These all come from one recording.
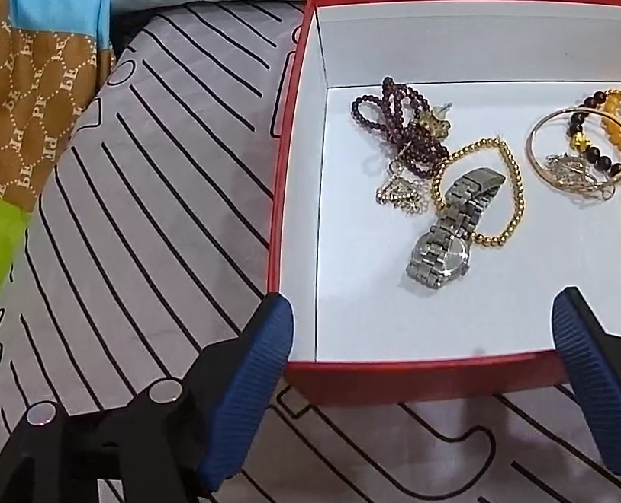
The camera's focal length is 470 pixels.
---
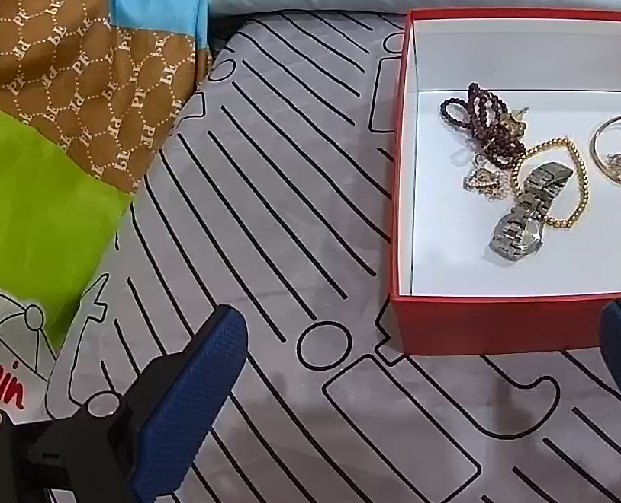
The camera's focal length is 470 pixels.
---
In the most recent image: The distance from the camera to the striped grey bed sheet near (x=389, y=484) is 18 cm.
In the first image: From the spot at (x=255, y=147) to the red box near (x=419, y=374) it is 16 cm.
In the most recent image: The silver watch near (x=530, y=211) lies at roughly 22 cm from the camera.
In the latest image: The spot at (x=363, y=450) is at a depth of 19 cm.
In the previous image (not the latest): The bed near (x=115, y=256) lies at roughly 23 cm from the camera.
